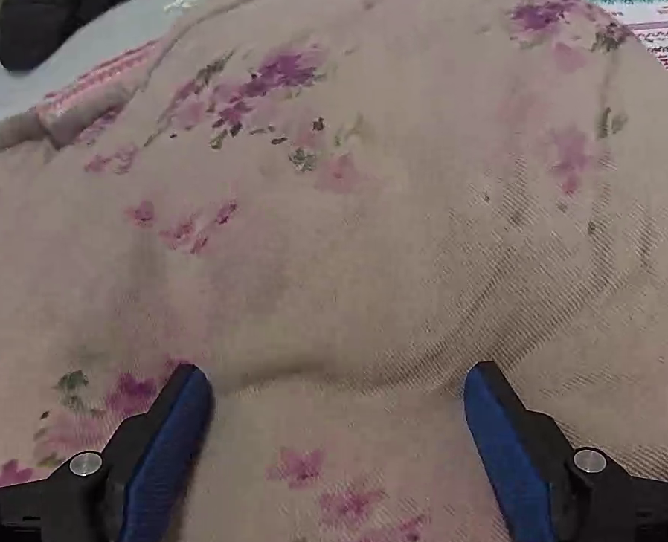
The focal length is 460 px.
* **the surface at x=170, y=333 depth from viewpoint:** 120 millimetres.
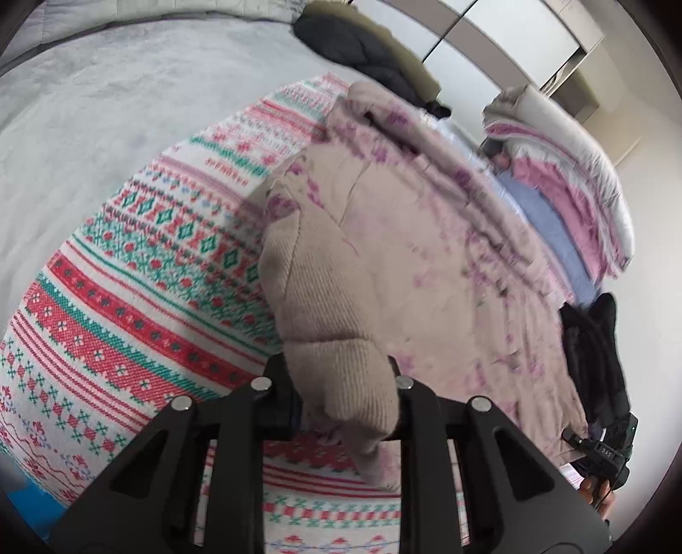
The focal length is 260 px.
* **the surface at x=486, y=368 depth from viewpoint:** 187 millimetres.
